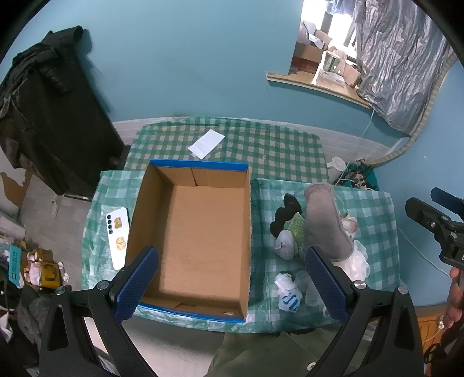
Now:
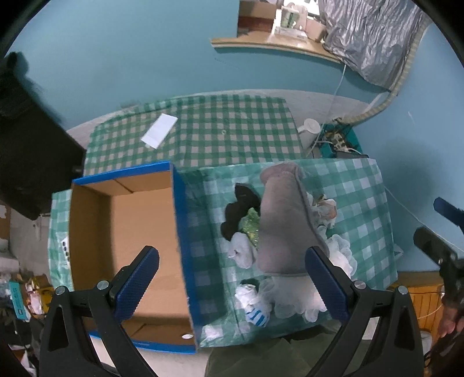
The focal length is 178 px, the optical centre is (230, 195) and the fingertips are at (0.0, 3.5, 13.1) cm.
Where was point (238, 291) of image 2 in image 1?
[278, 277]
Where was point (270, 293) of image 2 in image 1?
[303, 281]
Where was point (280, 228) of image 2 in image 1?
[321, 229]
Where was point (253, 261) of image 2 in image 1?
[294, 254]
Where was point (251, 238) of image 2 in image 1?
[295, 235]
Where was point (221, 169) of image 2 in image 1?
[274, 182]
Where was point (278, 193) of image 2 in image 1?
[320, 203]
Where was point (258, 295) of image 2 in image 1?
[294, 283]
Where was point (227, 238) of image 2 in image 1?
[275, 234]
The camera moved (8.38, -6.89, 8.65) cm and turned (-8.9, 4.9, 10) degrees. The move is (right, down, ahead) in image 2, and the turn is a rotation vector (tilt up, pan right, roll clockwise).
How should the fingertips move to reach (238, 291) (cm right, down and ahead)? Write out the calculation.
Same point in image 1: (278, 277)
Lens distortion: large, but it mostly cancels out here
With the camera's turn undone = (278, 277) rotated by (8.9, -4.9, -10) degrees = (270, 237)
Disparity in y = 237 - 291 = -54 px
Pixels from centre = 237 - 195 = 42 px
Depth = (focal length × move down - pixels from centre × move ahead) / disparity = (178 × (-6.89) - 42 × 8.65) / (-54) = (-1226.42 - 363.3) / (-54) = -1589.72 / (-54) = 29.4 cm
Right of the camera ≈ 1.4 cm
Down from the camera ≈ 17.7 cm
From the fingertips = (right, down, depth) - fingertips = (1.4, 17.7, 29.4) - (0.0, 3.5, 13.1) = (1.4, 14.2, 16.3) cm
Would closing now pinch that exact spot? no
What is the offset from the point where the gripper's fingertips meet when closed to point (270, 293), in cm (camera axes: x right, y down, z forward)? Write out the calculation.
Same point in image 1: (303, 281)
Lens distortion: large, but it mostly cancels out here
With the camera's turn undone = (303, 281) rotated by (8.9, -4.9, -10) degrees = (293, 236)
Disparity in y = 236 - 293 = -57 px
Pixels from centre = 236 - 195 = 41 px
Depth = (focal length × move down - pixels from centre × move ahead) / disparity = (178 × (-6.89) - 41 × 8.65) / (-57) = (-1226.42 - 354.65) / (-57) = -1581.07 / (-57) = 27.7 cm
Right of the camera ≈ 7.0 cm
Down from the camera ≈ 17.4 cm
From the fingertips = (right, down, depth) - fingertips = (7.0, 17.4, 27.7) - (0.0, 3.5, 13.1) = (7.0, 13.9, 14.6) cm
Would closing now pinch that exact spot? no
